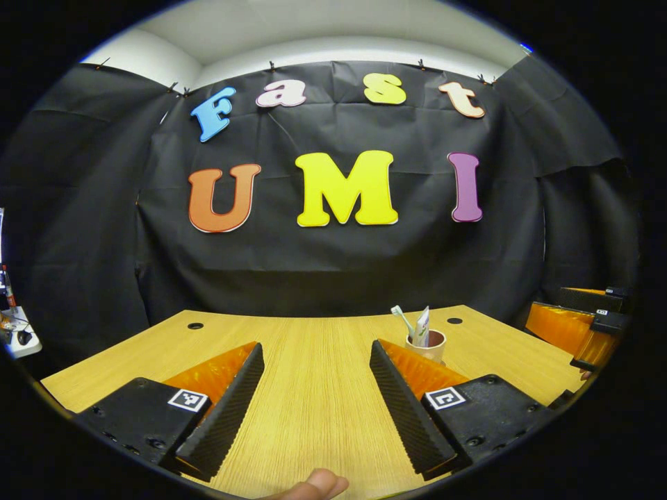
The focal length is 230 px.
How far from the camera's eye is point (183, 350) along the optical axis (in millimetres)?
402

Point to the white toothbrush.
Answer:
(400, 319)

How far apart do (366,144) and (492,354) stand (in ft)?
2.572

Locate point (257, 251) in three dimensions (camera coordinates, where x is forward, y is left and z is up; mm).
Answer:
(693, 247, -6)

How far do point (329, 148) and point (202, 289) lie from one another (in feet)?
2.359

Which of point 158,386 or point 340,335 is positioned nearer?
point 158,386

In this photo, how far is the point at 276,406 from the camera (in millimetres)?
276

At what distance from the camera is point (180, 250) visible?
67.9cm

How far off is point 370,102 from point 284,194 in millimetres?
533

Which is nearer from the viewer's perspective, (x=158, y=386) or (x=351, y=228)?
(x=158, y=386)

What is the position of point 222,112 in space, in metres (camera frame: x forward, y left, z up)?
(0.676, 0.449, 0.662)

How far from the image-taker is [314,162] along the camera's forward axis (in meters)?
0.685

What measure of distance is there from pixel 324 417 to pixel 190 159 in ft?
3.314

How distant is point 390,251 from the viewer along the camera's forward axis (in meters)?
0.692

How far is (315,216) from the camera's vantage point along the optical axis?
0.686m

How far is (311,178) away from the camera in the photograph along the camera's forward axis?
0.685 m

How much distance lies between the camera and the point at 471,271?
0.702m

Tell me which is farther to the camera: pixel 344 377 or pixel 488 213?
pixel 488 213
